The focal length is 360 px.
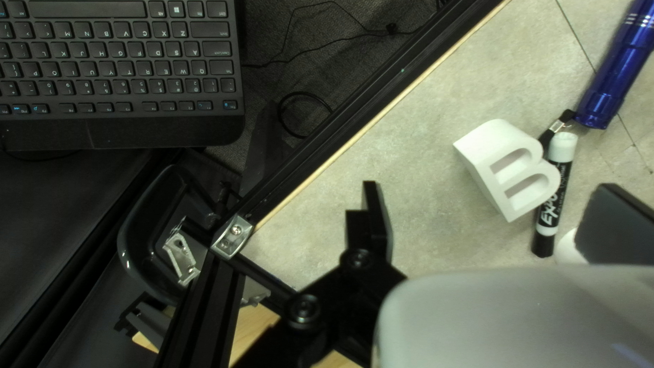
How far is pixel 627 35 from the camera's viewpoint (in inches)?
9.70

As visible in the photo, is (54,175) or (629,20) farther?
(54,175)

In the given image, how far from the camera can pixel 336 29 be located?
3.755ft

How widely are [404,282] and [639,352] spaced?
43 mm

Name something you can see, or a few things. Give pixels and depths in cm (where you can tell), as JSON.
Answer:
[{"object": "marker", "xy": [553, 198]}, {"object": "black frame rail", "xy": [368, 105], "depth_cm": 27.2}, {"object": "keyboard", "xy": [115, 61], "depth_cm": 42.7}, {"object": "blue flashlight", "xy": [617, 68], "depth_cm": 25.4}]

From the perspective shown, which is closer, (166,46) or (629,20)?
(629,20)

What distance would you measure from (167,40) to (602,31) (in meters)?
0.420

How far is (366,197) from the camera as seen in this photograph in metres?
0.132

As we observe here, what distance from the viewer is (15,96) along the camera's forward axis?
42.8cm

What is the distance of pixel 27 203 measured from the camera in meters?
0.544

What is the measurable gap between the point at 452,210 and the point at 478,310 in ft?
0.847

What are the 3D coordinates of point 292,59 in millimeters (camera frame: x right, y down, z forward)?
(-114, -402, 1176)

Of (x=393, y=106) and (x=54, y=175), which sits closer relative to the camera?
(x=393, y=106)

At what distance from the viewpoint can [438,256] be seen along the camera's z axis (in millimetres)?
342

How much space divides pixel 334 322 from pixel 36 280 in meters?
0.605

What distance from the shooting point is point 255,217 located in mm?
310

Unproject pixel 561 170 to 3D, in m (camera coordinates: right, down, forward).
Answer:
(0.184, -0.011, 0.287)

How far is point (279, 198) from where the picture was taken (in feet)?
0.986
